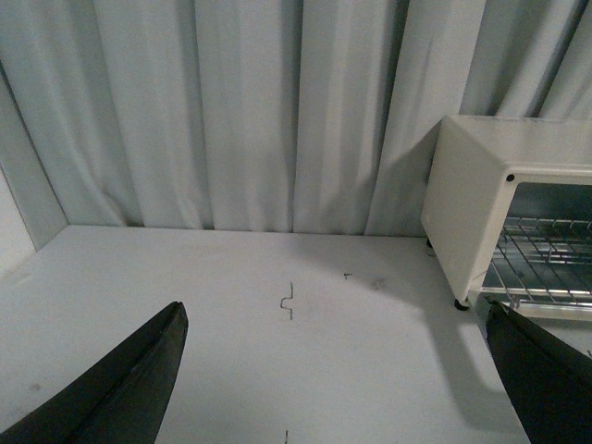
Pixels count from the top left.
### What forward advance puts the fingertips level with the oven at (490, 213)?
24.4 cm

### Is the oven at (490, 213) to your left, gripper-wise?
nope

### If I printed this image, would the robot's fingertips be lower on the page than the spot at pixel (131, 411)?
nope

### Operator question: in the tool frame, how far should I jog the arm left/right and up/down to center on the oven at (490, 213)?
18.5 cm to the right, then 10.0 cm down

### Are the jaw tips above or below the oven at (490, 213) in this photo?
below

